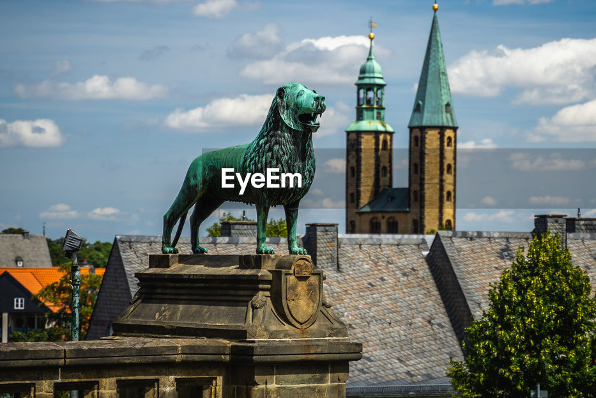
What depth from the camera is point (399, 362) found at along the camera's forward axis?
3541 cm

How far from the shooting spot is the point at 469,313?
123ft

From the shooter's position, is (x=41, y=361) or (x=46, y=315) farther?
(x=46, y=315)

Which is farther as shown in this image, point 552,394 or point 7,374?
point 552,394

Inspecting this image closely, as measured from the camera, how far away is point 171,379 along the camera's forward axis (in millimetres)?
9391

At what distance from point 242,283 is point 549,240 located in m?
20.2

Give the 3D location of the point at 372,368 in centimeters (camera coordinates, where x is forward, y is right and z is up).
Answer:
(3471, 226, -514)

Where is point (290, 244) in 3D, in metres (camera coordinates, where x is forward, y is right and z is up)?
(10.51, -0.06, -0.42)

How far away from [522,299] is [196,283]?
18279 mm

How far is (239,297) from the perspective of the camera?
984cm

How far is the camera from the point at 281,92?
10.4m

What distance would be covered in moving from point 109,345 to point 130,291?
2731cm

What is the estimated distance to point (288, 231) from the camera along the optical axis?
10833mm

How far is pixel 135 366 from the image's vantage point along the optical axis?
30.2ft

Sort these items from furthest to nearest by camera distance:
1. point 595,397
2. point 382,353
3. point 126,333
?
point 382,353 → point 595,397 → point 126,333

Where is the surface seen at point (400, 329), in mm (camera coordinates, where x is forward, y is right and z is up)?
(37266, 3345, -4275)

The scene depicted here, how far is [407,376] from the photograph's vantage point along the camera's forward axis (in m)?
34.8

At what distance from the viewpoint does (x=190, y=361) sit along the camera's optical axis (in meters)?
9.45

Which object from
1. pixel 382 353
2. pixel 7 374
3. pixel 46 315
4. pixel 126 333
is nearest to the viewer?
pixel 7 374

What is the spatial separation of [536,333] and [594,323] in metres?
1.70

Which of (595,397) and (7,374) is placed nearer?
(7,374)

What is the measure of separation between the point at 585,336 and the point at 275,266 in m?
19.0

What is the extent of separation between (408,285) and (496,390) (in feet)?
40.2
